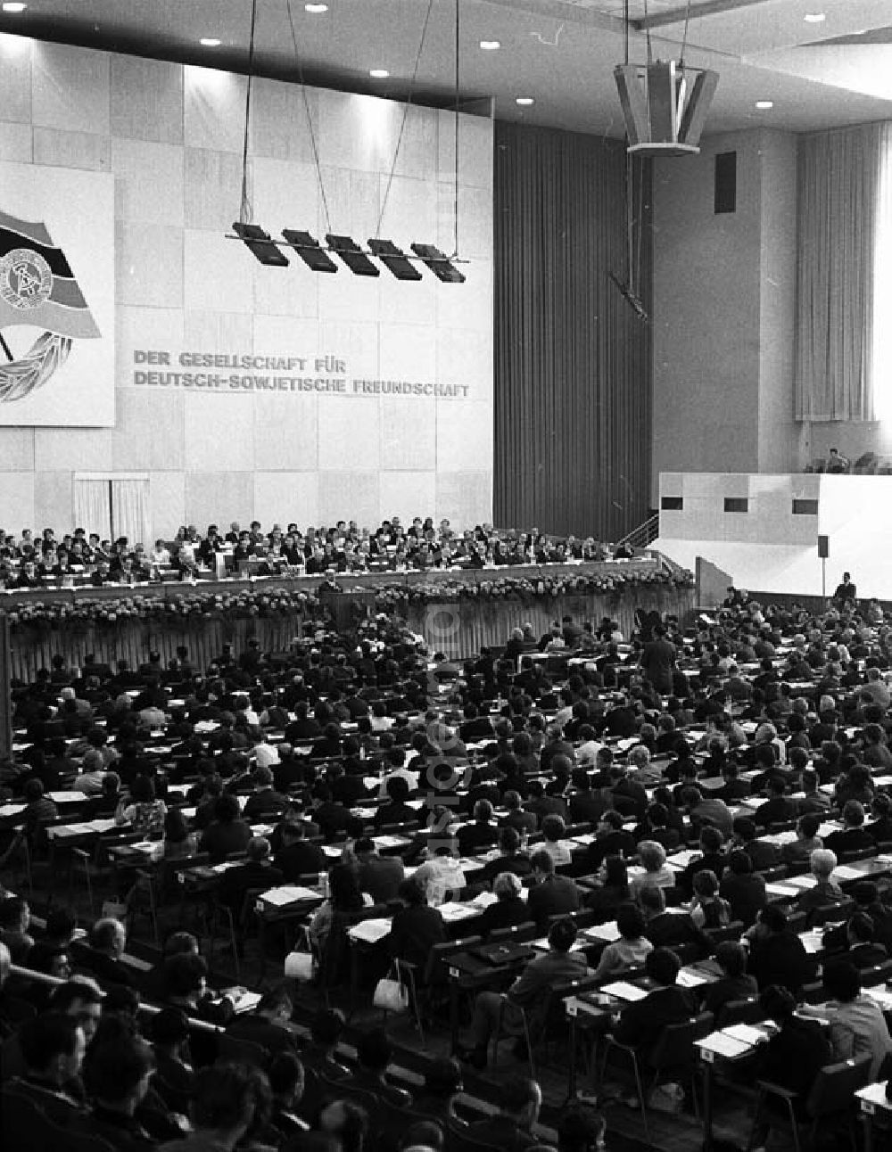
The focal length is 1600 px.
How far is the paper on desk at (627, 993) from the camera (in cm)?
800.0
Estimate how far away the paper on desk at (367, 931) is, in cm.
910.9
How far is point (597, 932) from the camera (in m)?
8.93
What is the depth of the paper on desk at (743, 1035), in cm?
742.2
